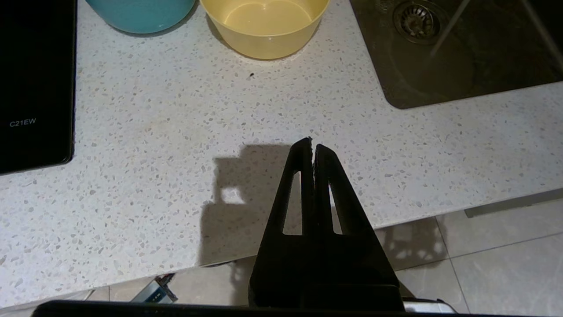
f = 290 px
At what distance from the camera does the spot at pixel (166, 203) appear? Roughly is fine.
Approximately 228mm
The spot at pixel (228, 112) is how far from the camera? Roughly is fine.
Approximately 255mm
Say which is nearer to the lens: the spot at pixel (112, 107) or the spot at pixel (129, 236).
The spot at pixel (129, 236)
